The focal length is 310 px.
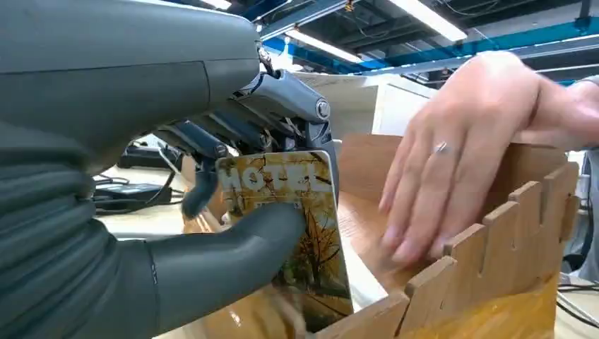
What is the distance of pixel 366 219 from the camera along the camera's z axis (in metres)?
0.246

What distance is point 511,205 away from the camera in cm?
13.2

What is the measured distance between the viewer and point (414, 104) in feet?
1.644

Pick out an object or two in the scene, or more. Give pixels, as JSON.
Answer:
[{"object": "card", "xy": [303, 232]}]
